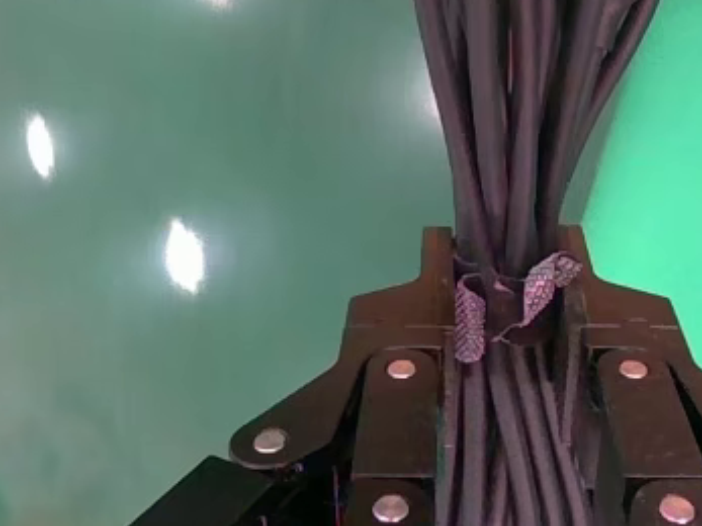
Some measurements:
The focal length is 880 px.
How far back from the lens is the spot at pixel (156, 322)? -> 64.8 centimeters
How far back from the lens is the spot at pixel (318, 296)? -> 51.4 centimeters
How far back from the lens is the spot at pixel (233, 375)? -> 59.7 centimeters
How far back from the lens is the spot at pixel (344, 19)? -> 44.4 centimeters
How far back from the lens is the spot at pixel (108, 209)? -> 65.8 centimeters
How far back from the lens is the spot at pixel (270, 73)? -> 49.4 centimeters
